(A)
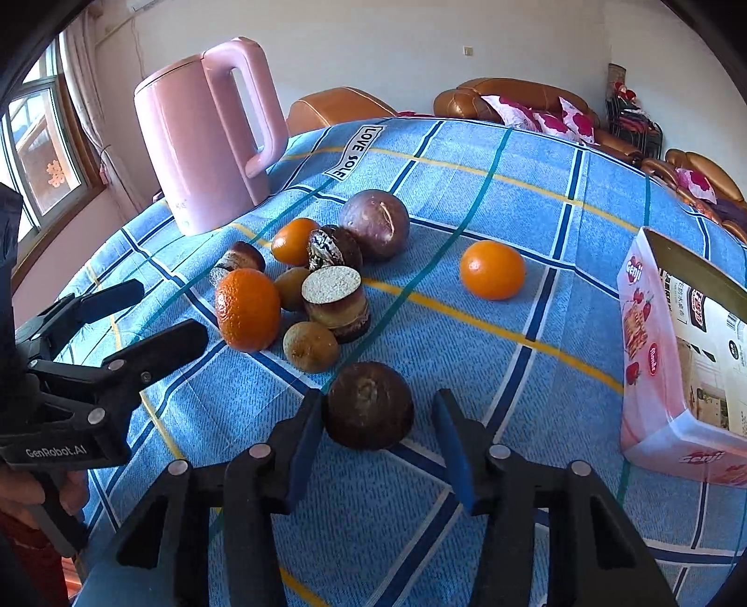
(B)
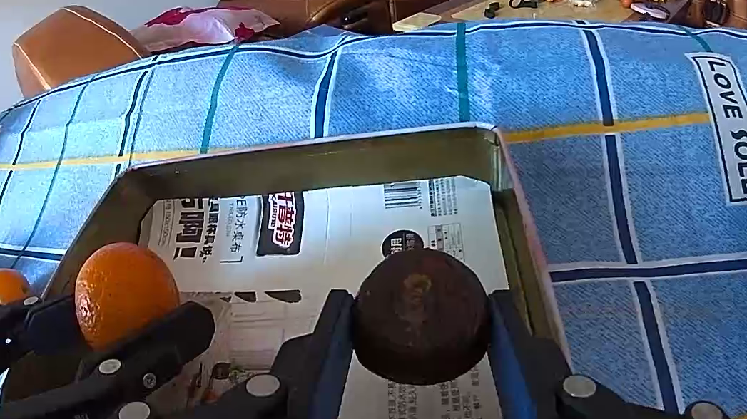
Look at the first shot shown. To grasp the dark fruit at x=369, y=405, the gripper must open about 3.4 cm.
